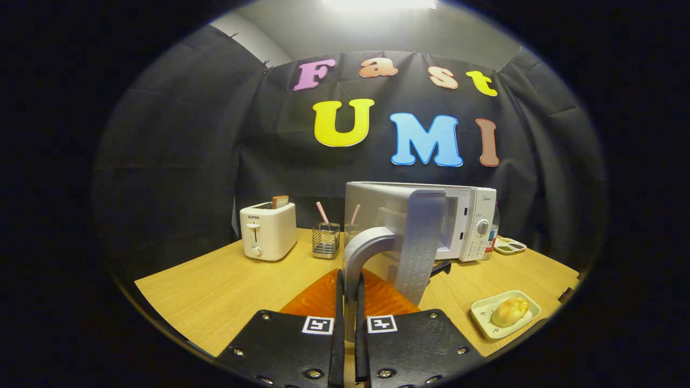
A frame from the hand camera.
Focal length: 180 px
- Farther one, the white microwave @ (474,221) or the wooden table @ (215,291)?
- the white microwave
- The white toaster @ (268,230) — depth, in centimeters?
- ~43.5 cm
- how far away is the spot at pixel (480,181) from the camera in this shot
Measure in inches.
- ~26.7 in
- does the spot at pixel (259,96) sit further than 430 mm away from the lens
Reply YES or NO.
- YES
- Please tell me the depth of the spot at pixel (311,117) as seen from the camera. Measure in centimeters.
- ~79.7 cm
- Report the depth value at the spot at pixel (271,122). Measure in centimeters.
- ~81.9 cm
